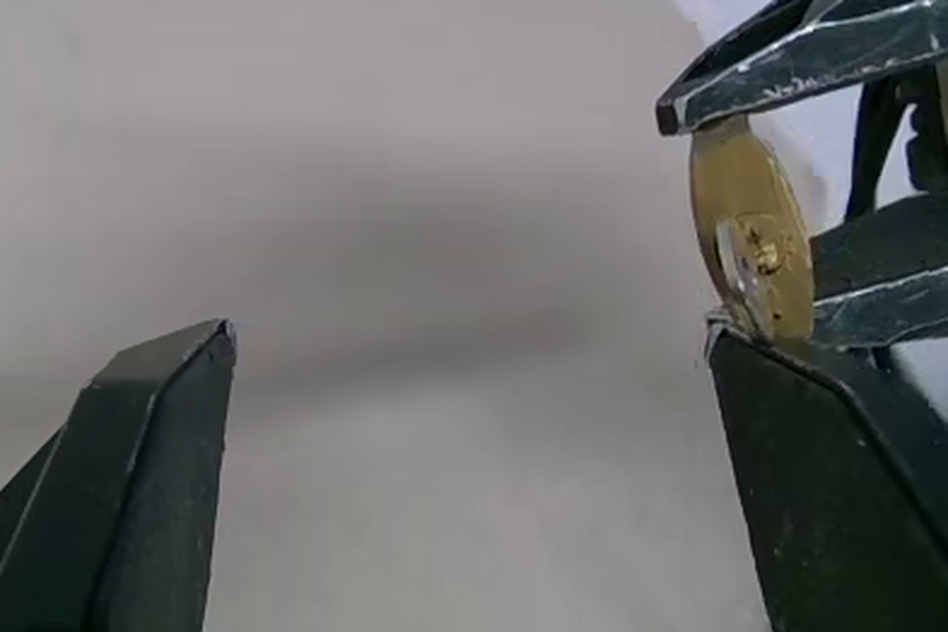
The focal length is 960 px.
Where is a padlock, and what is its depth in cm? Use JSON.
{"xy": [748, 232], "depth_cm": 10.0}
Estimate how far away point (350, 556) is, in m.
0.237
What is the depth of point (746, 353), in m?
0.095
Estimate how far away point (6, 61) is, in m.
0.236
